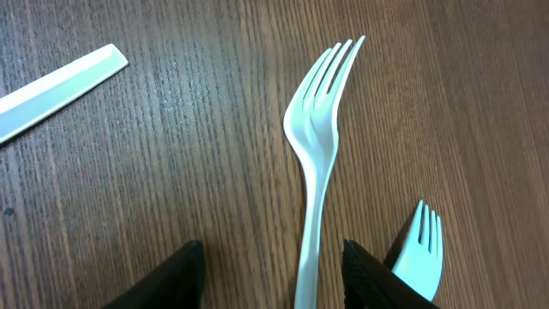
Depth reading at the spot at pixel column 182, row 174?
Answer: About 0.10 meters.
Determine whether the spot at pixel column 45, row 171 is located at a distance greater than 0.044 meters from the camera.
Answer: yes
Which is the far one, the spot at pixel column 428, row 293 or the spot at pixel column 487, row 256?
Answer: The more distant is the spot at pixel column 487, row 256.
